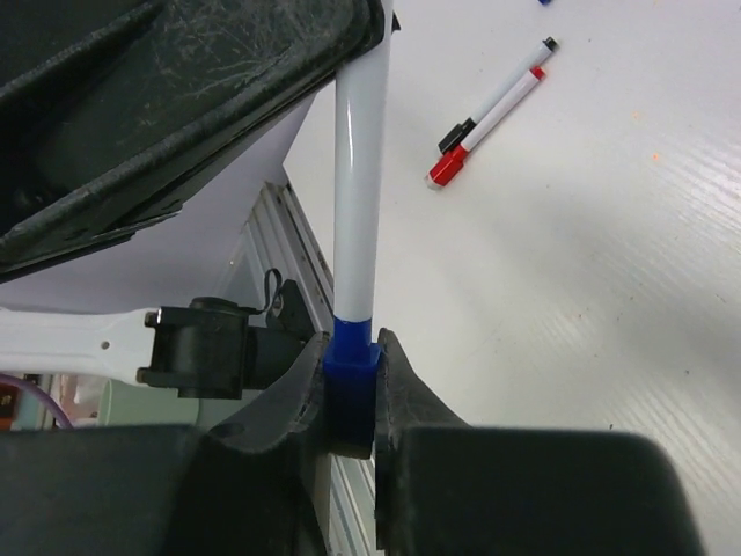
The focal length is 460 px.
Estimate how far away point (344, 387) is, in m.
0.113
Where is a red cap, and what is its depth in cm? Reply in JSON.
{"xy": [448, 165], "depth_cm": 34.0}
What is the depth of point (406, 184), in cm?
39.5
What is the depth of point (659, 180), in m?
0.226
